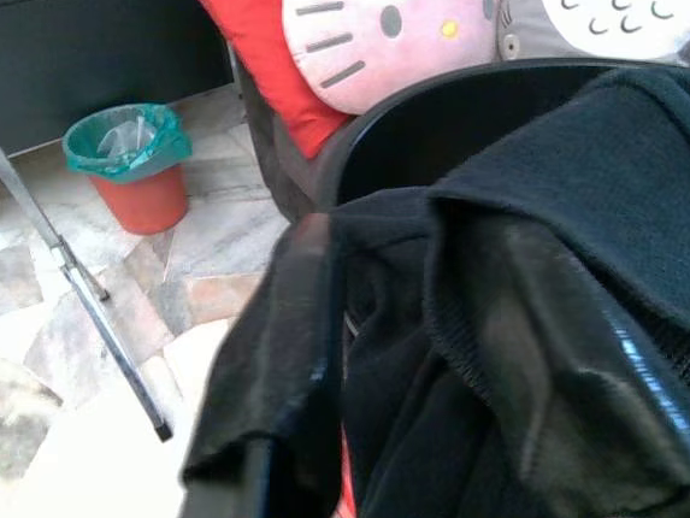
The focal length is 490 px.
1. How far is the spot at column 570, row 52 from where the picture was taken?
66.8 centimeters
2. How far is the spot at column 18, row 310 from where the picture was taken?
109.4 centimeters
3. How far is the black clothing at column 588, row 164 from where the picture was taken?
8.2 centimeters
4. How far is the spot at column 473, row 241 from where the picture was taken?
7.7 centimeters
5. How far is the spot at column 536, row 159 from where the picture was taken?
8.1 centimeters
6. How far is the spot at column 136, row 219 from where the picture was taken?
120.9 centimeters
